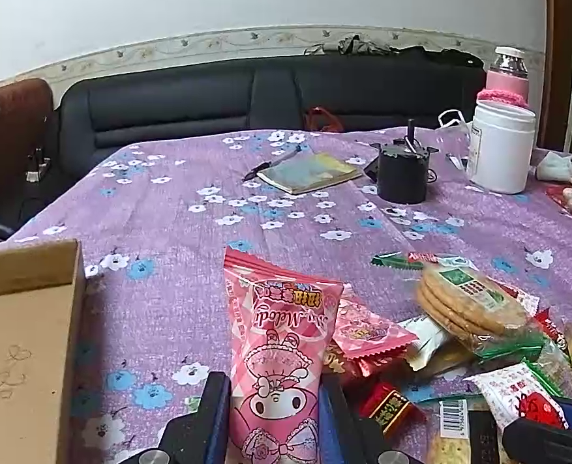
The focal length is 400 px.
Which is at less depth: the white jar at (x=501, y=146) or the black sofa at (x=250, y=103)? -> The white jar.
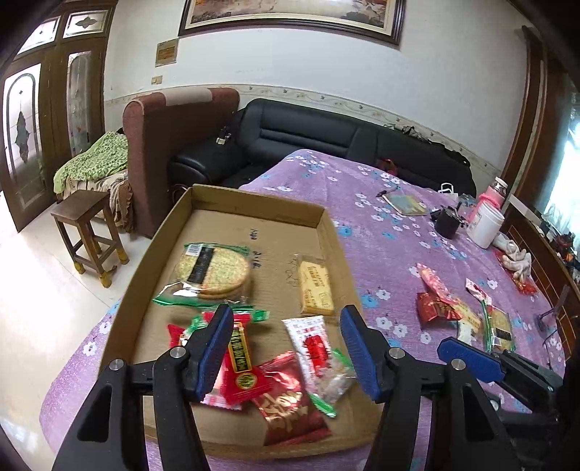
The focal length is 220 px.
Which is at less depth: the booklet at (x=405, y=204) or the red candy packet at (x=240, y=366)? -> The red candy packet.
